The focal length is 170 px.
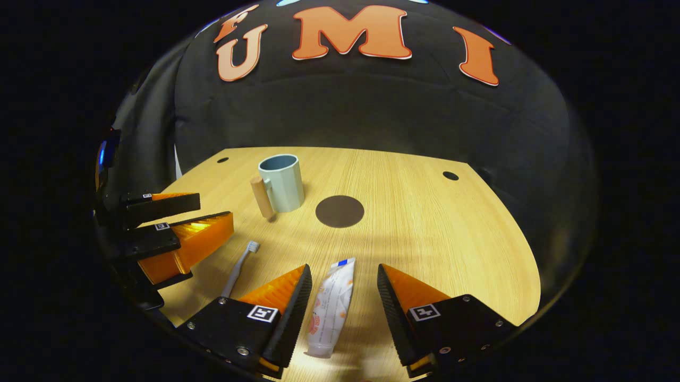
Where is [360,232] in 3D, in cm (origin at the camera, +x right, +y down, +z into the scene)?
(3.1, 6.9, 27.3)

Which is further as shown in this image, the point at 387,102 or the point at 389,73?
the point at 387,102

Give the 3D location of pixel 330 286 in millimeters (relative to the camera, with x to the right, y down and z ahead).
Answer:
(-15, 124, 179)

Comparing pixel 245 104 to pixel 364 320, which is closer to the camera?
pixel 364 320

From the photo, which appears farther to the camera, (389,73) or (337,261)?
(389,73)

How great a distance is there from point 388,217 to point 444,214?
127 millimetres

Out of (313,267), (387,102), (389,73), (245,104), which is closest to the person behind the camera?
(313,267)

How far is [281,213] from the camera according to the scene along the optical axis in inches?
12.12

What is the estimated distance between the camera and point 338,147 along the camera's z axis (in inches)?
23.29

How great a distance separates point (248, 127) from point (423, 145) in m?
0.676

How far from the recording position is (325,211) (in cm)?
31.4

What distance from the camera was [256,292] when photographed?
87mm

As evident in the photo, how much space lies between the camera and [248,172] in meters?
0.449

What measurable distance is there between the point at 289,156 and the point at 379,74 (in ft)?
1.244

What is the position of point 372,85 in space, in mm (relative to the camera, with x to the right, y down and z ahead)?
(87, -368, 394)

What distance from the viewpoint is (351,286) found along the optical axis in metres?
0.178

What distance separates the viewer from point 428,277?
19.7cm

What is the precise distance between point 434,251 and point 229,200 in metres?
0.442

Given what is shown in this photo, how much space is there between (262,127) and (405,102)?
0.527 metres

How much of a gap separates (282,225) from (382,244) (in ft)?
0.570

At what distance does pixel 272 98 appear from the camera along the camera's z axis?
18.66 inches

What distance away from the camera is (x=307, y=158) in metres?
0.513

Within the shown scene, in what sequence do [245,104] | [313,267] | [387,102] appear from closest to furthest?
[313,267], [387,102], [245,104]
